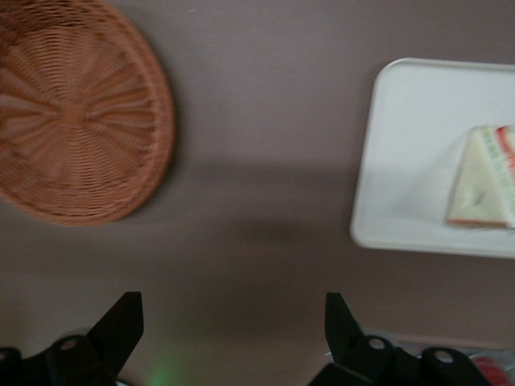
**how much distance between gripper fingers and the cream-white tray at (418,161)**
14.9 inches

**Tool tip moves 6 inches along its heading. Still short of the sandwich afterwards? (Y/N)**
Y

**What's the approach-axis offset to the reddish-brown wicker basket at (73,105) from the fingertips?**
11.2 inches

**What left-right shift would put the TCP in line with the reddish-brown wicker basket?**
9.4 inches to the left

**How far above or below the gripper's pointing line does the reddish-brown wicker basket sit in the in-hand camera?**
5.2 inches up

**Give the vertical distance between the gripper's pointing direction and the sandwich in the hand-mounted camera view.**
0.6 inches up

